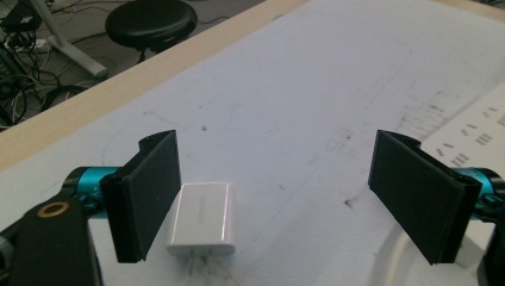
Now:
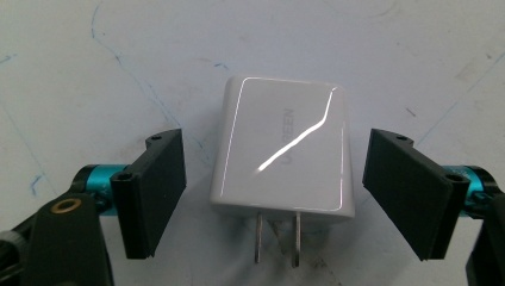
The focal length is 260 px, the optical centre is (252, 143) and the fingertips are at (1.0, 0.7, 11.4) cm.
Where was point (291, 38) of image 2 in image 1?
[216, 153]
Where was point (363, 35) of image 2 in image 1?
[257, 145]
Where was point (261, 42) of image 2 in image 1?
[199, 157]
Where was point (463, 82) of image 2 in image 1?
[312, 165]
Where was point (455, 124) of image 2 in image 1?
[306, 191]
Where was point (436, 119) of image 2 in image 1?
[295, 189]
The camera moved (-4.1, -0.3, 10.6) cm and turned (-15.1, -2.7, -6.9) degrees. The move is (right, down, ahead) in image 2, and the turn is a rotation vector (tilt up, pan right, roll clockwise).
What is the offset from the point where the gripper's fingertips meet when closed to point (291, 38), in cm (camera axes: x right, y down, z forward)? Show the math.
Match in image 1: (216, 153)
Lens distortion: small
Corrected for the turn = (216, 153) rotated by (15.1, 2.7, 6.9) degrees = (231, 80)
Parallax in x = 231 − 291 = -60 px
Pixels from centre = 231 − 252 = -21 px
Depth = (focal length × move right − pixels from centre × move ahead) / parallax = (260 × (-4.1) − (-21) × 10.6) / (-60) = (-1066 − (-222.6)) / (-60) = -843.4 / (-60) = 14.1 cm
Right of the camera = (x − centre x) × depth / focal length = (291 − 252) × 14.1 / 260 = 2.1 cm
Down from the camera = (y − centre y) × depth / focal length = (38 − 143) × 14.1 / 260 = -5.7 cm
Offset = (right, down, depth) − fingertips = (2.1, -5.7, 14.1) − (1.0, 0.7, 11.4) = (1.1, -6.4, 2.7) cm
Between the fingers? no
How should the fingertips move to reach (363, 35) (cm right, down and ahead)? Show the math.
Match in image 1: (257, 145)
Lens distortion: small
Corrected for the turn = (257, 145) rotated by (15.1, 2.7, 6.9) degrees = (274, 76)
Parallax in x = 274 − 363 = -89 px
Pixels from centre = 274 − 252 = 22 px
Depth = (focal length × move right − pixels from centre × move ahead) / parallax = (260 × (-4.1) − 22 × 10.6) / (-89) = (-1066 − 233.2) / (-89) = -1299.2 / (-89) = 14.6 cm
Right of the camera = (x − centre x) × depth / focal length = (363 − 252) × 14.6 / 260 = 6.2 cm
Down from the camera = (y − centre y) × depth / focal length = (35 − 143) × 14.6 / 260 = -6.1 cm
Offset = (right, down, depth) − fingertips = (6.2, -6.1, 14.6) − (1.0, 0.7, 11.4) = (5.2, -6.8, 3.2) cm
Between the fingers? no
